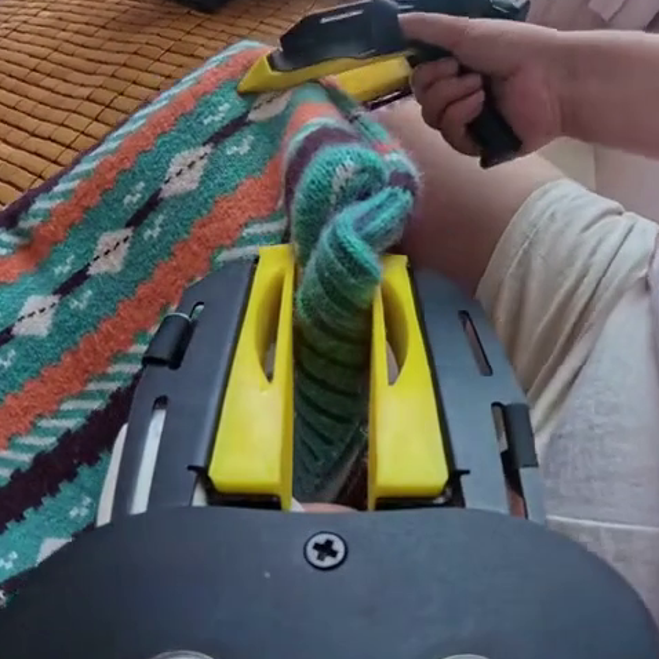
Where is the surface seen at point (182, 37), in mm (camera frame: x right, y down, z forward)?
(-205, -378, 403)

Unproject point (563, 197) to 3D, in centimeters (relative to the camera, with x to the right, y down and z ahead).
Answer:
(17.9, -9.3, 25.3)

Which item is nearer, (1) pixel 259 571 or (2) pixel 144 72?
(1) pixel 259 571

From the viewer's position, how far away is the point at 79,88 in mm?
372

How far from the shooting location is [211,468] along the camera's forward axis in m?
0.068

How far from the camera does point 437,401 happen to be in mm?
79

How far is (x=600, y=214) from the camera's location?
0.237 meters

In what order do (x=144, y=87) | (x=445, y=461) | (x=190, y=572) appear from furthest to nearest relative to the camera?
1. (x=144, y=87)
2. (x=445, y=461)
3. (x=190, y=572)

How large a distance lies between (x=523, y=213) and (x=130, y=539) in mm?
296

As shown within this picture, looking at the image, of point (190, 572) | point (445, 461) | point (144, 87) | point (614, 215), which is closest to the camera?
point (190, 572)

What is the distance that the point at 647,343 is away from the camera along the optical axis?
168mm

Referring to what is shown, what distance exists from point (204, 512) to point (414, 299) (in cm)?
7.0

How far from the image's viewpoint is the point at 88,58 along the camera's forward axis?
0.388 metres

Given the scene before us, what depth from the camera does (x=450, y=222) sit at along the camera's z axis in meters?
0.302

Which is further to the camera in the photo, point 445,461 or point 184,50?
point 184,50

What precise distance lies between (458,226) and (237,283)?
0.245 metres

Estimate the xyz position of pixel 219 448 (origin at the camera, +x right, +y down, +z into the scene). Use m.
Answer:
(-0.020, 0.023, 0.071)

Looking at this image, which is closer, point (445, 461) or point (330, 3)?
point (445, 461)

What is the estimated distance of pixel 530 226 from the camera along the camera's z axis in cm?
25.4

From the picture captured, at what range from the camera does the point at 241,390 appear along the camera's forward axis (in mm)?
80

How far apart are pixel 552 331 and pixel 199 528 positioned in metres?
0.240

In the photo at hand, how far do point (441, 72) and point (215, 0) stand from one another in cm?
47.5

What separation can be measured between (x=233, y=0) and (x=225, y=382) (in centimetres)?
62.3
